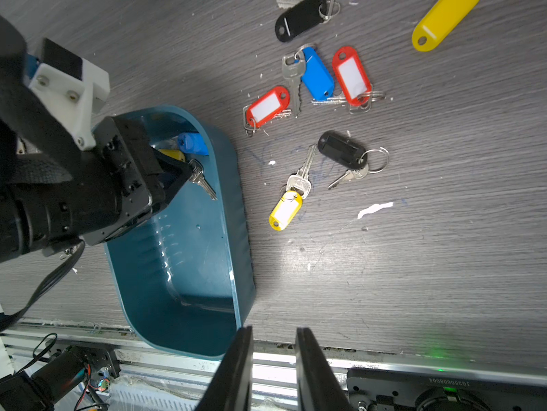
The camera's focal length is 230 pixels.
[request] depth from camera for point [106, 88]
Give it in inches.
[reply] I'd say 8.0in.
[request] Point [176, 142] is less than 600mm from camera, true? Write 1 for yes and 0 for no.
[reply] 1
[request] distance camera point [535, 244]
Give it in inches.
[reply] Point [535, 244] sits about 7.1in away.
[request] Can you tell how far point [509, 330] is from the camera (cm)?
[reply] About 20.0cm.
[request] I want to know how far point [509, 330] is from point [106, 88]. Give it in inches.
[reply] 16.1in
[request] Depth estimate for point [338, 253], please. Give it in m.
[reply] Point [338, 253] sits about 0.245m away.
